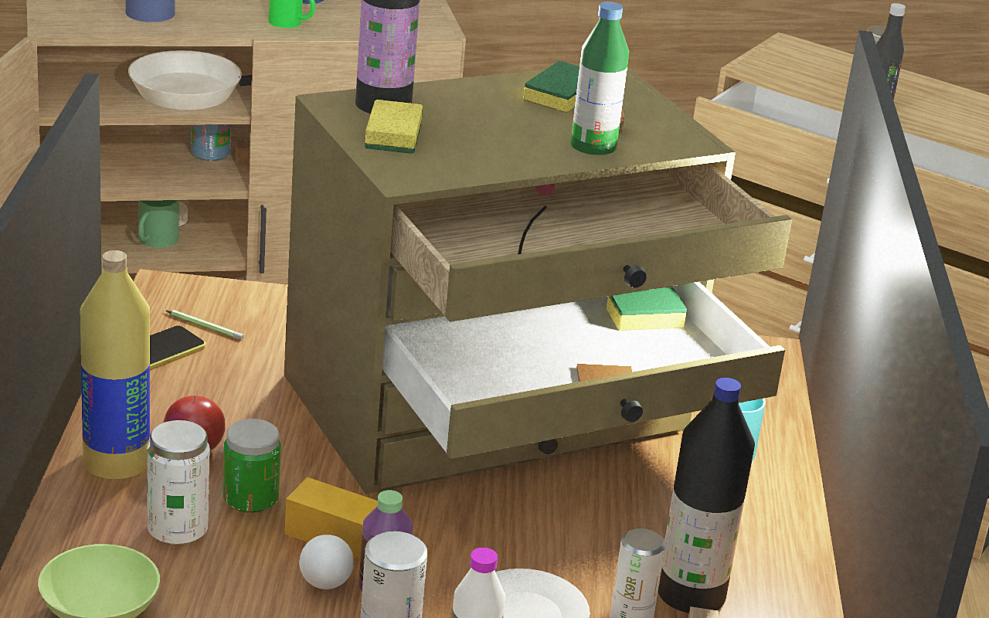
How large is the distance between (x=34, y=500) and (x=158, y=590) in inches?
9.79

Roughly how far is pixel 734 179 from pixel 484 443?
2.23 m

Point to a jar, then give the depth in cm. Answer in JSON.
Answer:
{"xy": [251, 465], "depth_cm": 246.4}

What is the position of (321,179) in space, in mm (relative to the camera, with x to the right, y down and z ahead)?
(-229, -171, 2545)

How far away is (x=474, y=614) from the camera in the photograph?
2.17m

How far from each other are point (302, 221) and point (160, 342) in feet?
1.14

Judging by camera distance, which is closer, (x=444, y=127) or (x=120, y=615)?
(x=120, y=615)

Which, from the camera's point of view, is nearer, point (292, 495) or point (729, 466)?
point (729, 466)

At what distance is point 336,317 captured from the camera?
2568 millimetres

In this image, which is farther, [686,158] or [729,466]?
[686,158]

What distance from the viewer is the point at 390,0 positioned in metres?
2.48

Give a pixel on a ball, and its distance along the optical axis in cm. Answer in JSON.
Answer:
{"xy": [326, 561], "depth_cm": 234.4}

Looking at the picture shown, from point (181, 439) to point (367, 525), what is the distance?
25.7 cm

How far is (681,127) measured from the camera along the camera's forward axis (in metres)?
2.61

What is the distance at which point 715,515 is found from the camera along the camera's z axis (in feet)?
7.65

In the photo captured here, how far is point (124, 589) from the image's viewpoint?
2339 mm

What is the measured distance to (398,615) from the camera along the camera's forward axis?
229.2 cm

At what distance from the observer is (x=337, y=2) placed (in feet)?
13.76

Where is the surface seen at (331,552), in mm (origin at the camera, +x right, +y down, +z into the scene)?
(-199, 297, 2348)
